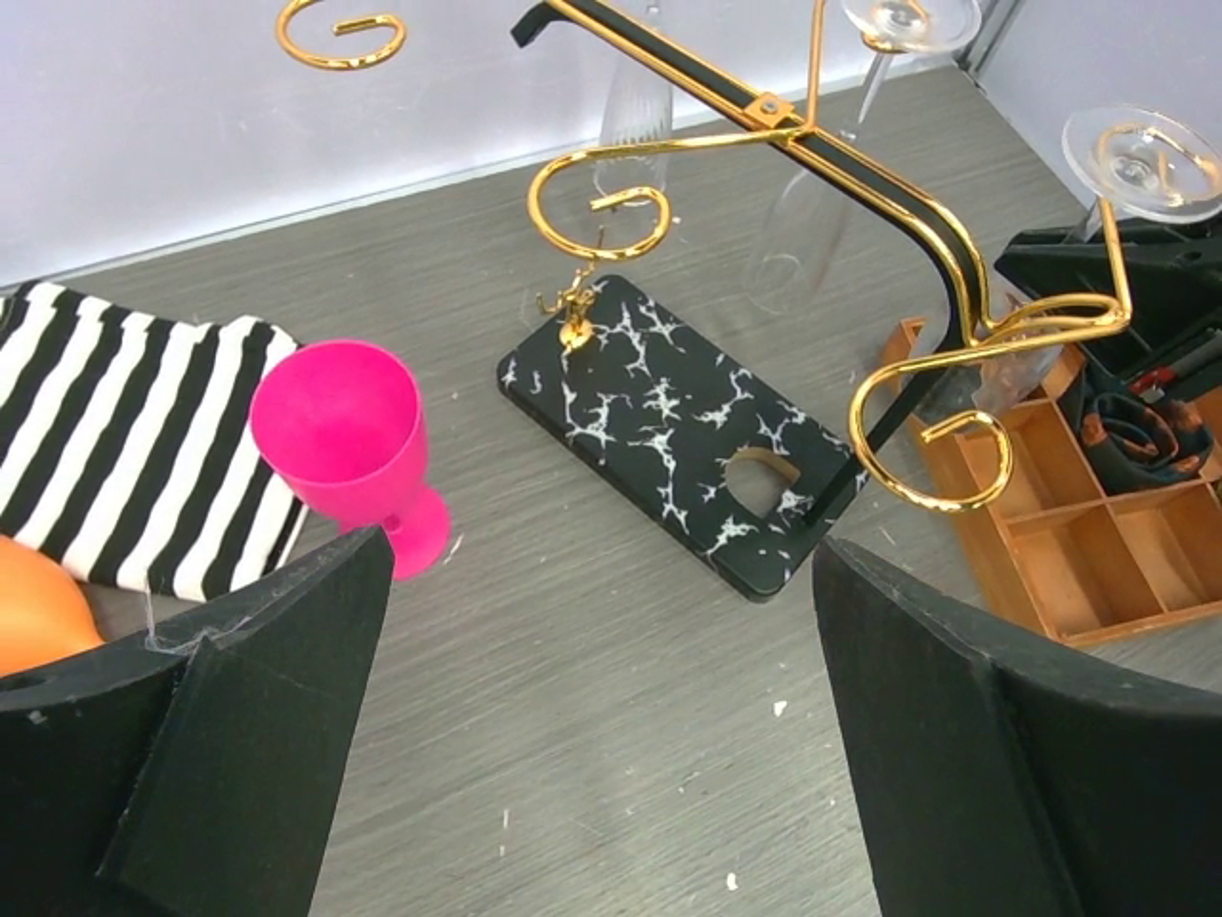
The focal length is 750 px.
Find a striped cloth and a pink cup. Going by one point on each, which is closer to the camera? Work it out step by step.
Striped cloth: at (138, 482), depth ≈ 50.6 cm
Pink cup: at (337, 411), depth ≈ 42.2 cm
Comparison: 42.2 < 50.6
Closer: pink cup
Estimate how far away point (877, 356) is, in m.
0.62
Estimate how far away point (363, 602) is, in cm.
13.2
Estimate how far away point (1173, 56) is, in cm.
65.8
